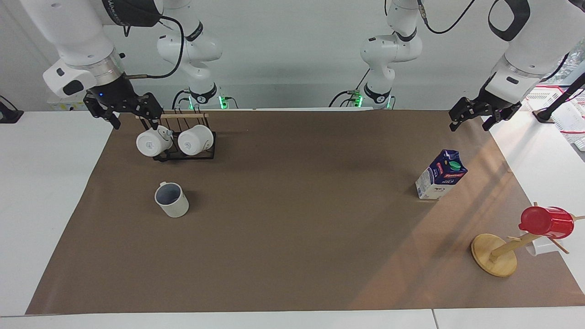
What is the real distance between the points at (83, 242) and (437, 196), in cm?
116.3
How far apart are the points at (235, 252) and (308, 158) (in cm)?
44.4
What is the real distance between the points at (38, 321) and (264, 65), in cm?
154.2
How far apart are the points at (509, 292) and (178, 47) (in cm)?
137.8
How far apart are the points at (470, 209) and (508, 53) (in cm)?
59.2
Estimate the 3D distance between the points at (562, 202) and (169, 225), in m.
1.38
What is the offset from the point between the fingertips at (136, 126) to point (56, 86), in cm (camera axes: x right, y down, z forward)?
-2.7, -4.2, -20.2
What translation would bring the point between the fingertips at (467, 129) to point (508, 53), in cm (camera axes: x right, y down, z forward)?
-3.1, -13.0, -18.2
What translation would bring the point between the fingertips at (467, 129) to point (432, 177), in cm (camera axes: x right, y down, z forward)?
-0.4, 13.9, 18.0
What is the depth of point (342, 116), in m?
1.24
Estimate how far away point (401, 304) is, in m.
0.79
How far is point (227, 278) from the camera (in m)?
0.83
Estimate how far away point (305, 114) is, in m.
1.24
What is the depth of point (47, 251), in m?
0.86
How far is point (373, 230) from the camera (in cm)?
92.6
